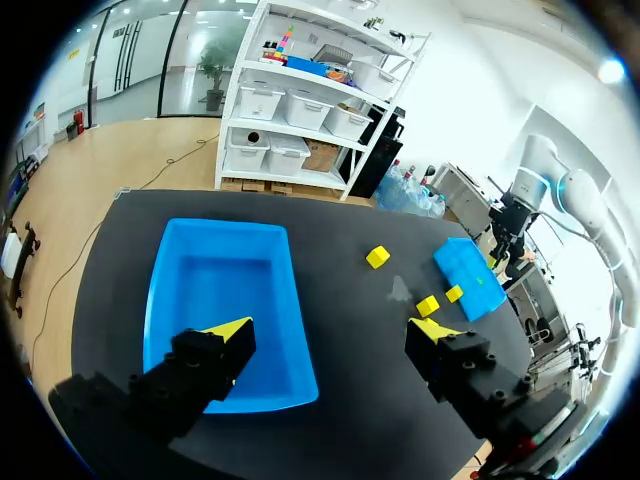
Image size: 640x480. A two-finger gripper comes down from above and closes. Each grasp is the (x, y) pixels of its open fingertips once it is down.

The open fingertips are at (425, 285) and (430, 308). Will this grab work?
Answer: No

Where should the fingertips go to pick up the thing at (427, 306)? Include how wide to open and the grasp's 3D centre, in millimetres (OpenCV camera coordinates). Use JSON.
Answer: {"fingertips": [[422, 296], [428, 322]], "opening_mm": 60, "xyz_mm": [196, 132, 386]}

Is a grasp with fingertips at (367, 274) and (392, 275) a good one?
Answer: No

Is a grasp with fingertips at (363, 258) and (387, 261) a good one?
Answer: Yes

